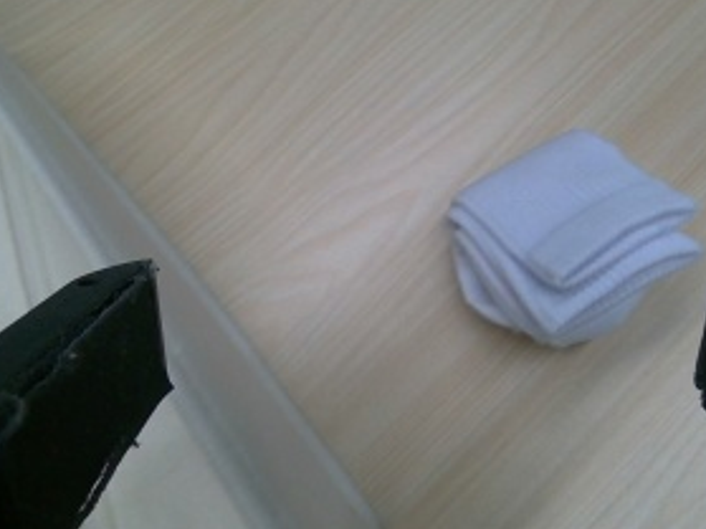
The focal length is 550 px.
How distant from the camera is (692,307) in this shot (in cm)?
22.7

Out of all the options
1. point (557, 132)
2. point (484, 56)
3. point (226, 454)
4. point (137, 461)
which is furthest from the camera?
point (484, 56)

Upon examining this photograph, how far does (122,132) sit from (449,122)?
0.191m

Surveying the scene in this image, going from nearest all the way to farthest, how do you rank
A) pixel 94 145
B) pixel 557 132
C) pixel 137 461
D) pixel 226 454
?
pixel 226 454 < pixel 137 461 < pixel 557 132 < pixel 94 145

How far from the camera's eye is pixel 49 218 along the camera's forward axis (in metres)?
0.296

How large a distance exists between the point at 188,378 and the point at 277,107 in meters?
0.204

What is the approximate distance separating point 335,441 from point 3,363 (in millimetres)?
184

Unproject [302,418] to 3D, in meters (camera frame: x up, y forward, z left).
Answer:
(-0.066, 0.240, 0.021)

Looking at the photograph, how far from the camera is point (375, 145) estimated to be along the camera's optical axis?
290 mm

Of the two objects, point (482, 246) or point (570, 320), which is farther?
point (482, 246)

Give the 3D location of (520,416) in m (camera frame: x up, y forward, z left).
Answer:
(-0.062, 0.224, -0.069)

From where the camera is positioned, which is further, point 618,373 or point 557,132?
point 557,132

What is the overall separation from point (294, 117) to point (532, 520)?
9.03 inches

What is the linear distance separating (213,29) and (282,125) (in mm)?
95

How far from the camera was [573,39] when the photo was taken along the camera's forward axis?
0.962ft

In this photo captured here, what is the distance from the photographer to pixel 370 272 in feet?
0.861

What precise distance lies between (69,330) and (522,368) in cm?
19.6

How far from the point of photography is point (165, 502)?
9.26 inches

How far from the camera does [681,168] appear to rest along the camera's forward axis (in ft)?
0.828

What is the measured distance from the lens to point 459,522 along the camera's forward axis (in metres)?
0.213

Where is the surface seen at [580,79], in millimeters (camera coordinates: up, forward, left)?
(98, 282, -121)

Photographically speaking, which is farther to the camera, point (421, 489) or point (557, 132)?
point (557, 132)

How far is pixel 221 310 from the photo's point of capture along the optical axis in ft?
0.875
